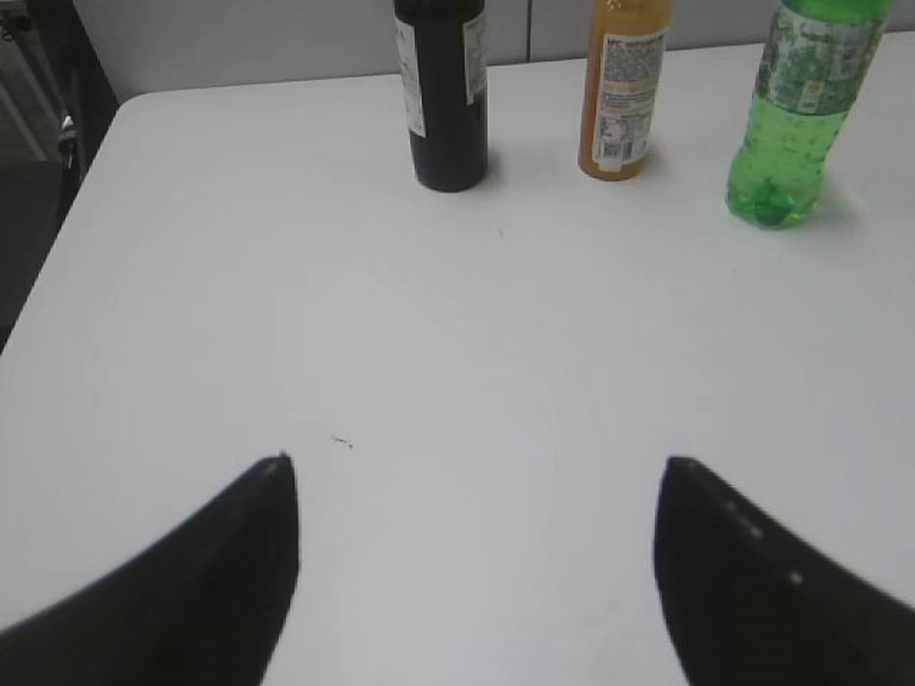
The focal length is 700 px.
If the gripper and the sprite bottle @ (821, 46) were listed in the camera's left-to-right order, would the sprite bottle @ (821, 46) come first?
No
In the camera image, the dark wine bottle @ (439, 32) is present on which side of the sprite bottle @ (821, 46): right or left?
Left
